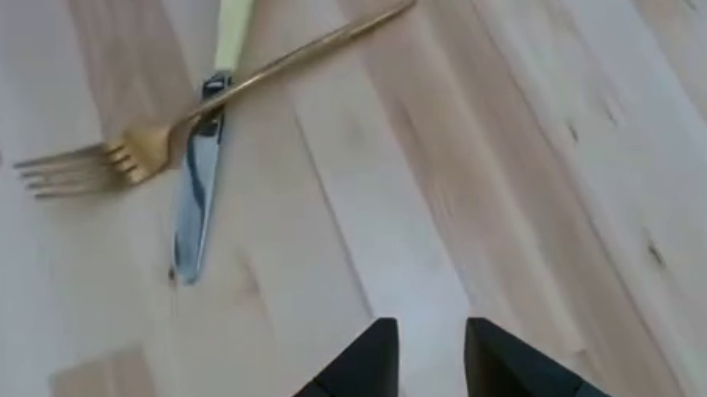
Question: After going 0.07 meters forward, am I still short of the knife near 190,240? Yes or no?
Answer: yes

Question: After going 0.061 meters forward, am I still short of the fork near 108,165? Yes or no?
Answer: yes

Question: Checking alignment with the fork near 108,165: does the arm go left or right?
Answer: left

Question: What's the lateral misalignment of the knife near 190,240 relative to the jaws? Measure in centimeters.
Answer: 10.0 left

